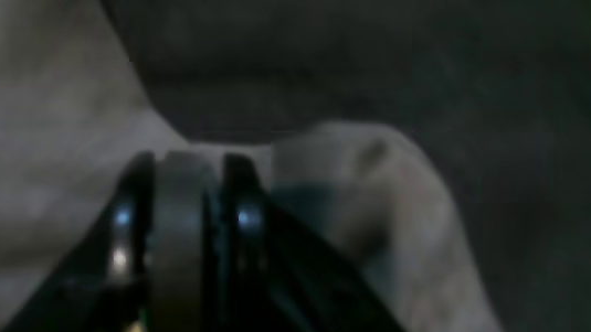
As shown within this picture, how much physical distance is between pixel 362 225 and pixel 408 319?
0.023 metres

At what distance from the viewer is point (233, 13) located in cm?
12.8

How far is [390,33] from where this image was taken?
0.434 feet

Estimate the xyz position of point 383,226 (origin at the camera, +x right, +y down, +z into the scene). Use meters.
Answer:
(0.018, 0.013, 0.132)

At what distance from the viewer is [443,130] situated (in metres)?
0.134

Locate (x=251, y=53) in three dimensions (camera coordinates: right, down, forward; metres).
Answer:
(-0.010, -0.023, 0.129)

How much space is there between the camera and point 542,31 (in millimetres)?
136

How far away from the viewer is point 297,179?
13.0 cm

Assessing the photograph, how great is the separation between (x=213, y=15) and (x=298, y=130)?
0.029 m

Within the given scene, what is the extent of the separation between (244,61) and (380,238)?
0.154ft

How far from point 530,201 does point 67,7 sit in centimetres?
10.4

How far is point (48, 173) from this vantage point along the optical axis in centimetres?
12.4

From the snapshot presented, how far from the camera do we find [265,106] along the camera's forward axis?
130 millimetres

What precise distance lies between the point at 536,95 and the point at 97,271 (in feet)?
0.320

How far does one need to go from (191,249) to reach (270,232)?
0.013 meters

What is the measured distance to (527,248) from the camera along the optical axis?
0.447ft

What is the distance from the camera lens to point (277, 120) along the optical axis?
13.0cm

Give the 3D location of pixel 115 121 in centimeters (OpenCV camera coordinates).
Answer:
(-3.8, -0.9, 12.6)
